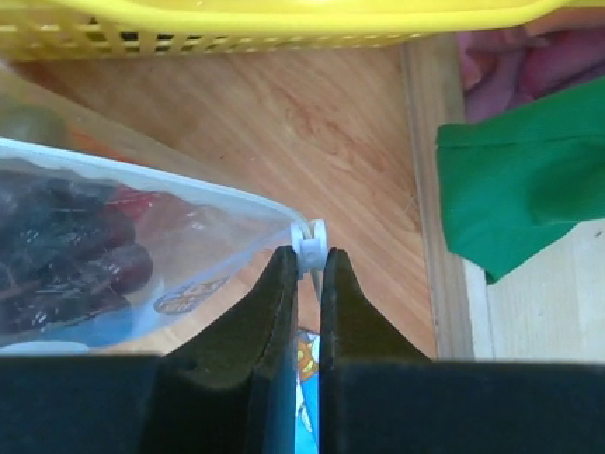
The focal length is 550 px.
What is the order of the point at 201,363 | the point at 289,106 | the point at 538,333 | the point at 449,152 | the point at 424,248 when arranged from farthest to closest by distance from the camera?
the point at 538,333
the point at 424,248
the point at 289,106
the point at 449,152
the point at 201,363

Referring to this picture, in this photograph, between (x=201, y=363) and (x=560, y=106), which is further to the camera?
(x=560, y=106)

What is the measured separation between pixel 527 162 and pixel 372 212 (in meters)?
0.165

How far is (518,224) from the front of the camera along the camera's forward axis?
299mm

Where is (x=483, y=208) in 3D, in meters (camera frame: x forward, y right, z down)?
(0.296, 0.100, -0.010)

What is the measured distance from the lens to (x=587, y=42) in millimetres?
315

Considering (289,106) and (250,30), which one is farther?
(289,106)

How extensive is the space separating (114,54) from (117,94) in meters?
0.032

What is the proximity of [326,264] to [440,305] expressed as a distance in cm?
29.1

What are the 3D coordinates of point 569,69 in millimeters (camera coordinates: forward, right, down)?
(349, 179, -105)

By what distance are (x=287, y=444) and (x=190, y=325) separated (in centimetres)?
27.6

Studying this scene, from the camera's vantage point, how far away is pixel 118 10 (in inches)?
4.53

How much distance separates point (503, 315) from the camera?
1.422 ft

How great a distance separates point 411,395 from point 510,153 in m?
0.238

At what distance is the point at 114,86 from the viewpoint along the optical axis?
34.2 cm

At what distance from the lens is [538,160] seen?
0.784 ft

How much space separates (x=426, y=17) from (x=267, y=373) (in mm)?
103

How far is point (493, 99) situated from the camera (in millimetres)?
376

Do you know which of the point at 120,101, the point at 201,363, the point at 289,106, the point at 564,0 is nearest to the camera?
the point at 201,363

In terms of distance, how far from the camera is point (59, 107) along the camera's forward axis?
0.331m

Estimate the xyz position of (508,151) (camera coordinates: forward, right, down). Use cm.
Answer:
(24.9, 9.7, -3.6)

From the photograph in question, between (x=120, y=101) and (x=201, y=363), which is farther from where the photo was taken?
(x=120, y=101)

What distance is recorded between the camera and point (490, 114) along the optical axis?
37.9 centimetres
